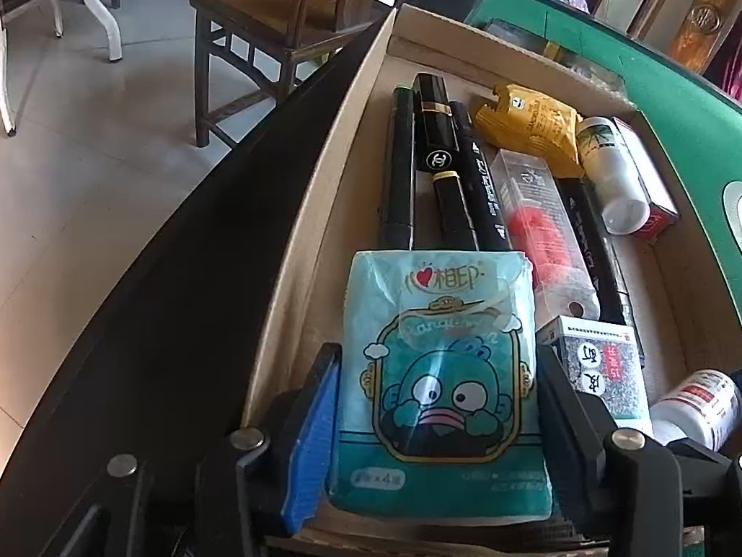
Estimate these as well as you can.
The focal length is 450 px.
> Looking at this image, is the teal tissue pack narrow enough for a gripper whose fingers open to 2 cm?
no
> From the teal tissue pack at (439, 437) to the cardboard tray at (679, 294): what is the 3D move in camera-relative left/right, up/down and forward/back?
right 14 cm, up 1 cm and forward 13 cm
